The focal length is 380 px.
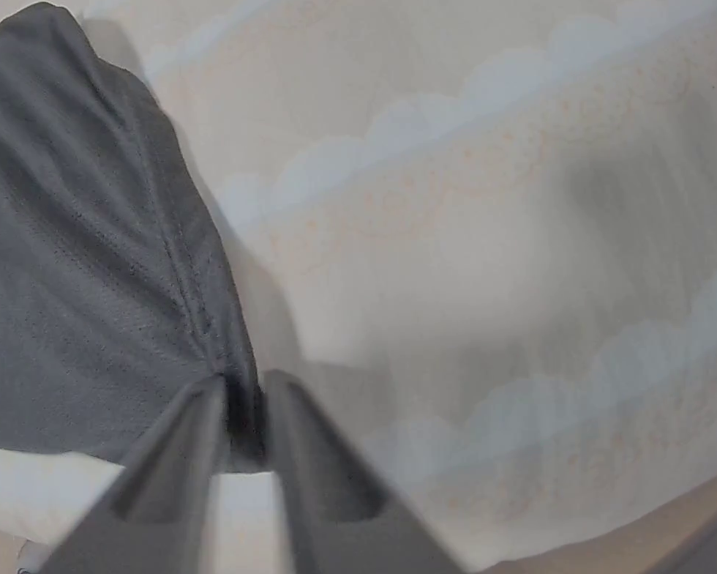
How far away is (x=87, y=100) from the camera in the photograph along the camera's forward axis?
0.341ft

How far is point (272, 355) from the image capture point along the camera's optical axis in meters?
0.101

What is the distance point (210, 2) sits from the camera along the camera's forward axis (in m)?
0.119

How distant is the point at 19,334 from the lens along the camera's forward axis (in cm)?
10.0

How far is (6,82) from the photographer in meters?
0.100

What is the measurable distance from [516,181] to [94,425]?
5.42 inches

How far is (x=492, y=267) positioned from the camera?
9.5 cm

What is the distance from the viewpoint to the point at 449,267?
9.7 cm

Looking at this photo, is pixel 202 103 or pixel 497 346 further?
pixel 202 103

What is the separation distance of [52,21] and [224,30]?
88mm

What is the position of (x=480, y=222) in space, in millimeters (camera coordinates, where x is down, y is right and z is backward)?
(-15, 31, -96)

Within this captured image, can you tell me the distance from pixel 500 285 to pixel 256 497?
8.3 centimetres

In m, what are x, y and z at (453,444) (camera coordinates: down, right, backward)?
(0.037, 0.023, -0.094)

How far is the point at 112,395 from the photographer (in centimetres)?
9.7

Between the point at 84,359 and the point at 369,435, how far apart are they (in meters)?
0.085

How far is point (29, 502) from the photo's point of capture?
0.115 meters

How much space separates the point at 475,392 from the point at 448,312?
0.020 m

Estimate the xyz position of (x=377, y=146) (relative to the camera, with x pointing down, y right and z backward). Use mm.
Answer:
(-38, 6, -102)

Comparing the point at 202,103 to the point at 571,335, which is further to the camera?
the point at 202,103

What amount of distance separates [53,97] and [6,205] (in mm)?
48
